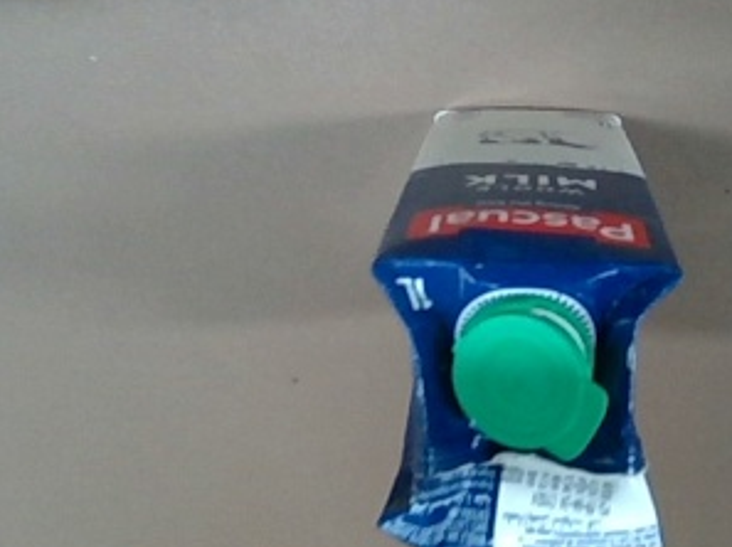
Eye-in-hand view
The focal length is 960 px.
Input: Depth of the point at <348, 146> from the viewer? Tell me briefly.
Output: Estimated at 0.400 m.
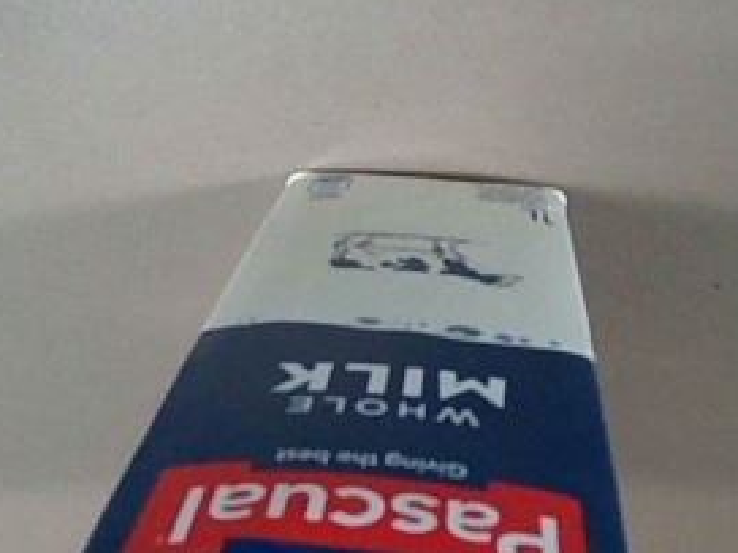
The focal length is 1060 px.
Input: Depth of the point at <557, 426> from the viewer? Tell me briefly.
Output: Estimated at 0.149 m.
